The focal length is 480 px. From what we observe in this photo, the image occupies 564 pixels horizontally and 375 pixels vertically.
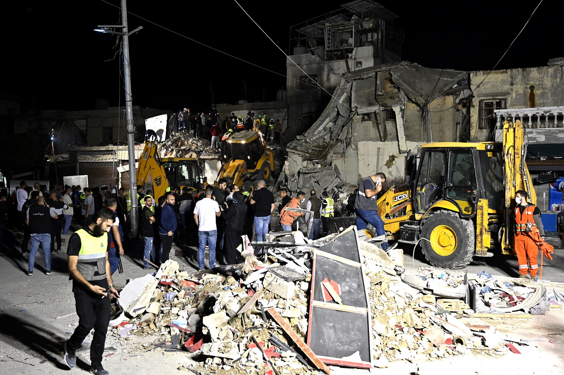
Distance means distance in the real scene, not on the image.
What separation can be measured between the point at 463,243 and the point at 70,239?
24.9 ft

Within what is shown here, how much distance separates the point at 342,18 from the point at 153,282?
33.5 m

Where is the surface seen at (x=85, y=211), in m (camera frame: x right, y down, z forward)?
(-7.23, 0.89, 17.55)

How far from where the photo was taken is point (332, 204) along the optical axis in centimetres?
1378

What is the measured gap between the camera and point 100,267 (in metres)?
5.26

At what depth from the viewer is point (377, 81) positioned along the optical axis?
23.1 m

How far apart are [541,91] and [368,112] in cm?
753

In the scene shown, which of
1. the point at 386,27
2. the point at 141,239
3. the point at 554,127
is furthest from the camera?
the point at 386,27

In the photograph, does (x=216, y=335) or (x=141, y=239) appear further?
(x=141, y=239)

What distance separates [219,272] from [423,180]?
5272 millimetres

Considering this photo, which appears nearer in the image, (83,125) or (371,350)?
(371,350)

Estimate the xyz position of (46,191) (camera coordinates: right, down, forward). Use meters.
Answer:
(-9.57, 0.17, 19.38)

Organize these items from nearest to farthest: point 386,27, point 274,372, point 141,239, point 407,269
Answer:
point 274,372 < point 407,269 < point 141,239 < point 386,27

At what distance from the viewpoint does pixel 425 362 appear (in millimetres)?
5539

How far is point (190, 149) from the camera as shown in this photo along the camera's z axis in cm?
2830

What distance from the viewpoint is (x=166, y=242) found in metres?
10.5

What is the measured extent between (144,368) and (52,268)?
6.63 metres

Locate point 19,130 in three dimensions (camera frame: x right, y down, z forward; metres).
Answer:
(-24.49, -5.36, 44.58)

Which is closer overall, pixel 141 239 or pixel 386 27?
pixel 141 239

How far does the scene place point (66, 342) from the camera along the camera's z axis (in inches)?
214

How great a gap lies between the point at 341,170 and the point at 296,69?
16747 mm

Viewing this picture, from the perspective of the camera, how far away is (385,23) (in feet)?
125

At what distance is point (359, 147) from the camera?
2367cm
